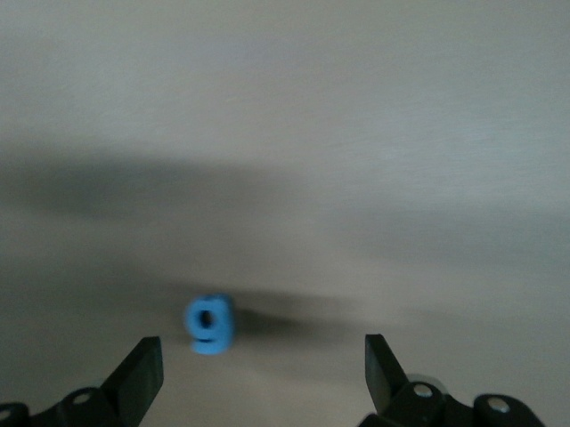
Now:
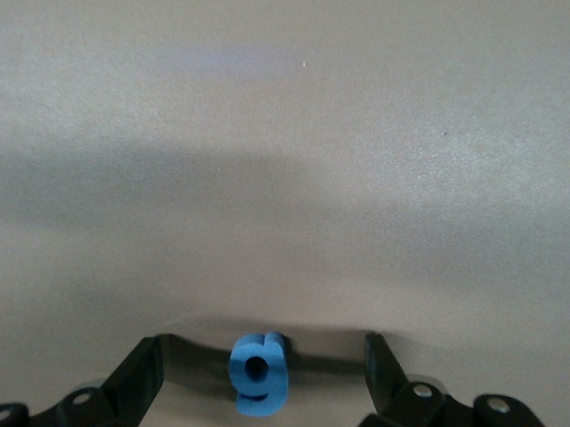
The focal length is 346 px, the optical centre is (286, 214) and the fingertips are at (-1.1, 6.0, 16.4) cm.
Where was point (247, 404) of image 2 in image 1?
[199, 345]
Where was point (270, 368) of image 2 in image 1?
[216, 318]
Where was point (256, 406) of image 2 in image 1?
[205, 346]
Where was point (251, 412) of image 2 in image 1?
[202, 351]
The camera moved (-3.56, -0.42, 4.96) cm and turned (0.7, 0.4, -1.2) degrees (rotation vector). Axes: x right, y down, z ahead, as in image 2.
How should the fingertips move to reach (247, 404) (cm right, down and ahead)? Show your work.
Match in image 1: (199, 345)
Lens distortion: small
With the camera's turn undone = (199, 345) rotated by (-0.7, -0.4, 1.2) degrees = (193, 348)
Shift in y = 348 - 404 = -56 px
Pixels from centre = 348 - 214 = 134 px
Depth = (focal length × move down - pixels from centre × move ahead) / shift = (346 × (-0.42) - 134 × 4.96) / (-56) = (-145.32 - 664.64) / (-56) = -809.96 / (-56) = 14.5 cm
Right of the camera = (x - centre x) × depth / focal length = (247 - 286) × 14.5 / 346 = -1.6 cm
Down from the camera = (y - centre y) × depth / focal length = (404 - 214) × 14.5 / 346 = 8.0 cm
Offset = (right, down, depth) - fingertips = (-1.6, 8.0, 14.5) - (-1.1, 6.0, 16.4) = (-0.5, 2.0, -1.9) cm
Between the fingers? no
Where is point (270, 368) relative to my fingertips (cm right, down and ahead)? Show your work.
Match in image 1: (216, 318)
Lens distortion: small
With the camera's turn undone = (216, 318) rotated by (-0.7, -0.4, 1.2) degrees = (211, 321)
Shift in x = 211 - 270 = -59 px
Pixels from centre = 211 - 286 = -75 px
Depth = (focal length × move right - pixels from centre × move ahead) / shift = (346 × (-3.56) - (-75) × 4.96) / (-59) = (-1231.76 - (-372)) / (-59) = -859.76 / (-59) = 14.6 cm
Right of the camera = (x - centre x) × depth / focal length = (270 - 286) × 14.6 / 346 = -0.7 cm
Down from the camera = (y - centre y) × depth / focal length = (368 - 214) × 14.6 / 346 = 6.5 cm
Offset = (right, down, depth) - fingertips = (-0.7, 6.5, 14.6) - (-1.1, 6.0, 16.4) = (0.4, 0.5, -1.8) cm
Between the fingers? yes
